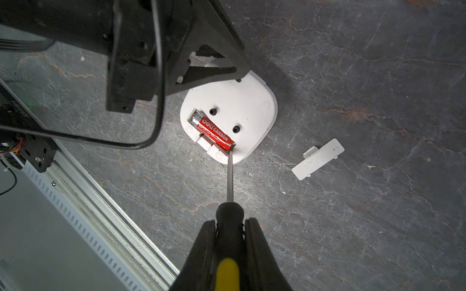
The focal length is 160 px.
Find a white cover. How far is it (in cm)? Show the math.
Position in the image: (318, 159)
Edge pixels: (310, 148), (322, 166)
Size in pixels = sqrt((322 - 310)^2 + (166 - 148)^2) = 22 px
True size ≈ 2.4 cm
Distance from the camera = focal length * true size / size in pixels = 160 * 2.4 / 22 = 17.5 cm
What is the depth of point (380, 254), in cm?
18.7
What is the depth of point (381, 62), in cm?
15.7
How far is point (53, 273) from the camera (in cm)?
37.5
